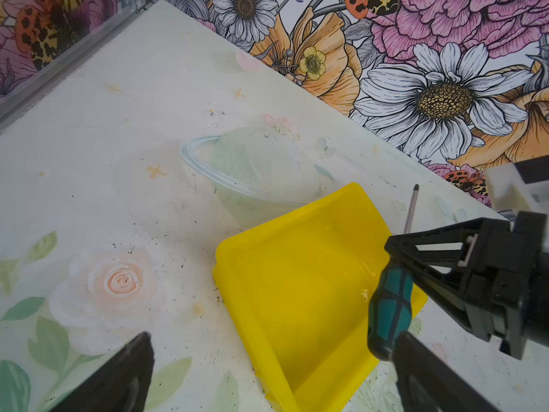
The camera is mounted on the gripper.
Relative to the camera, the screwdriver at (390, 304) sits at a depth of 7.8 in.
